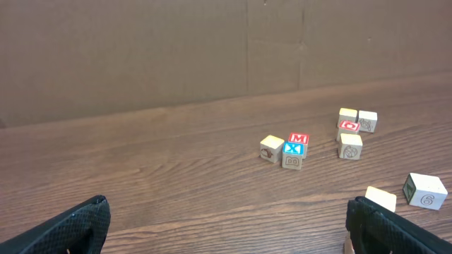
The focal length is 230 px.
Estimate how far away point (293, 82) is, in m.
0.646
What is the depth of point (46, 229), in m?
0.062
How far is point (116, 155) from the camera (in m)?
0.430
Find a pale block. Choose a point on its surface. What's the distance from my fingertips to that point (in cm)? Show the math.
Where the fingertips would meet: at (224, 208), depth ≈ 9.5 cm
Pale block: at (424, 190), depth ≈ 27.2 cm
Forward = object depth - fingertip depth = 27.2 - 9.5 = 17.7 cm
Right of the fingertips ≈ 23.8 cm
Down from the fingertips ≈ 4.1 cm
Distance = √(forward² + right² + down²) = √(17.7² + 23.8² + 4.1²) = 29.9 cm
